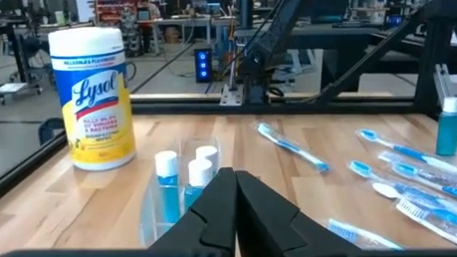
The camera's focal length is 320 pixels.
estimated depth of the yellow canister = 452 millimetres
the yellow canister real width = 104 millimetres
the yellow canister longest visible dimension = 216 millimetres
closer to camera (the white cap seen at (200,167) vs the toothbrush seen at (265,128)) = the white cap
